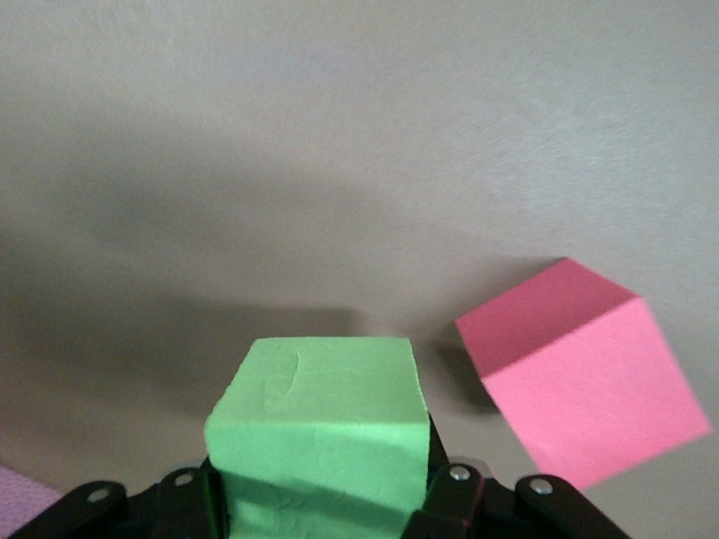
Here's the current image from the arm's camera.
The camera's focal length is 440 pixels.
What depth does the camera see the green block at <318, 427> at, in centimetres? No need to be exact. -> 11 centimetres
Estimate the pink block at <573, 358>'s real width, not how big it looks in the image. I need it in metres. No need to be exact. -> 0.06 metres
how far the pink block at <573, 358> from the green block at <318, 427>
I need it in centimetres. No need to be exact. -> 9 centimetres
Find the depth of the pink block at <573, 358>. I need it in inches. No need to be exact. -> 6 inches
